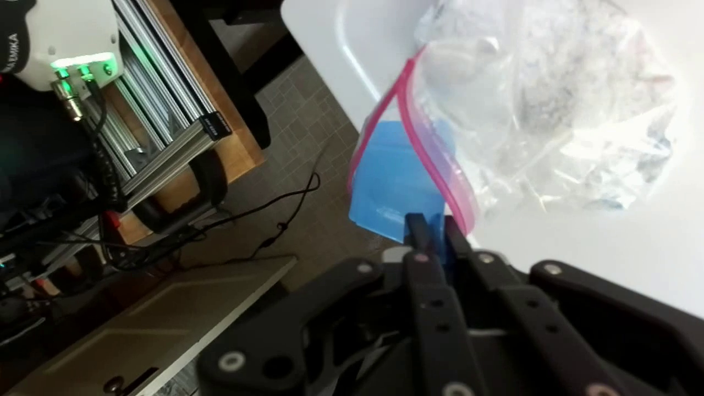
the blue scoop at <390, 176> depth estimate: 7.0 in
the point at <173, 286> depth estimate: 77.3 in
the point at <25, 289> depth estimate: 43.7 in
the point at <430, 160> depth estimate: 6.7 in
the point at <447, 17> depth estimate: 11.0 in
